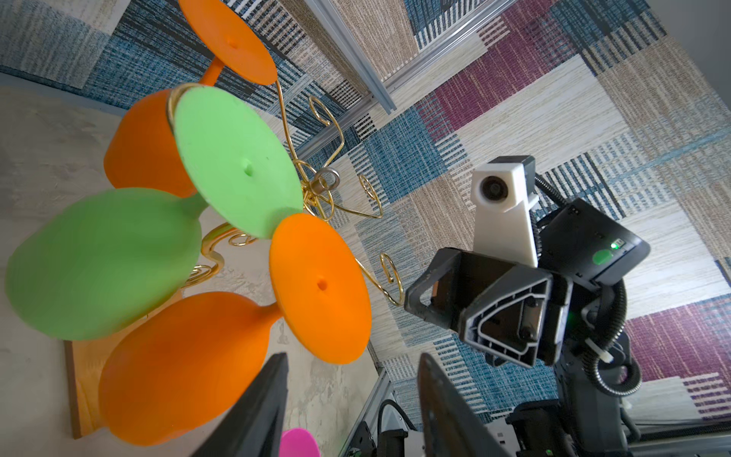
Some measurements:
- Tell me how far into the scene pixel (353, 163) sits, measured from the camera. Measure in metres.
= 0.856
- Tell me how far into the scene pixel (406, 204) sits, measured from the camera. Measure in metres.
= 0.785
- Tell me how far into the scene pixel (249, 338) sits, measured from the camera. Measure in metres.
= 0.179
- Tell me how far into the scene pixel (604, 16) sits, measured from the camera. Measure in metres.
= 0.580
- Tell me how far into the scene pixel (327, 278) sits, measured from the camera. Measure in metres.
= 0.142
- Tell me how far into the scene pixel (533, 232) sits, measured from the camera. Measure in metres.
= 0.206
